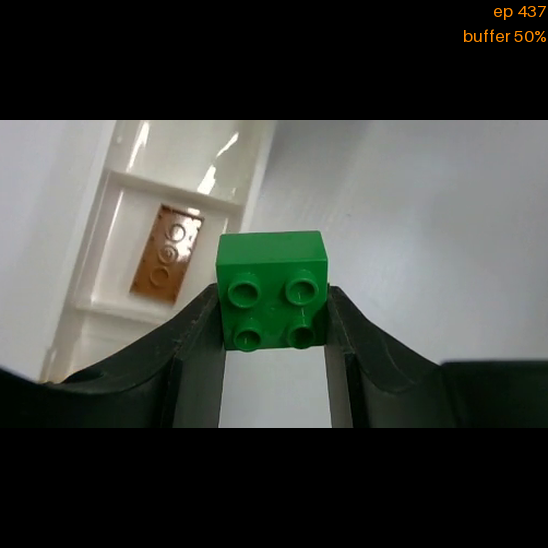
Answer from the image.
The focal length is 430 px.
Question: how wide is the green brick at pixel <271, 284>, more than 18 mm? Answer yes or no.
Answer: yes

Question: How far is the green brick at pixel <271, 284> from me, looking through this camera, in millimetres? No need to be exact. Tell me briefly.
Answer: The camera is separated from the green brick at pixel <271, 284> by 120 mm.

